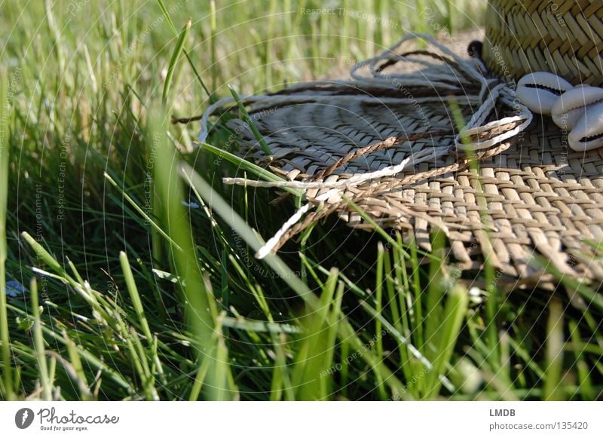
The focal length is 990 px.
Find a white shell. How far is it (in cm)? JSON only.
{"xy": [541, 90], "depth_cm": 32.5}
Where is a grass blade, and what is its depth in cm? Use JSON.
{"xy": [40, 343], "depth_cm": 27.2}
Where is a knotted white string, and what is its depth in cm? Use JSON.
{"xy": [396, 81], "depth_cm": 37.3}
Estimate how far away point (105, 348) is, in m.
0.314
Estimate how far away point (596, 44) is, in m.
0.314
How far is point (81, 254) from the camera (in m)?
0.384
